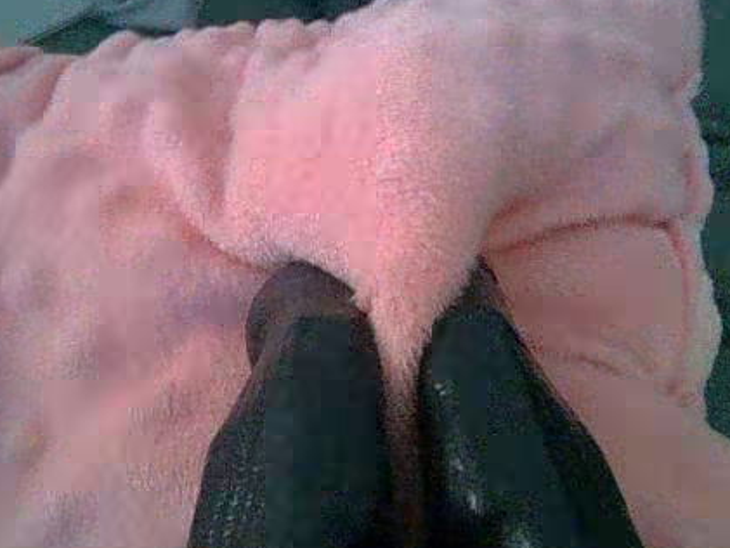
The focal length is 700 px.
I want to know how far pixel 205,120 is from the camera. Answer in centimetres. 12.2
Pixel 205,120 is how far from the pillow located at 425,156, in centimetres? 5.6
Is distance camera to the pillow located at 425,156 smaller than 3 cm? No.
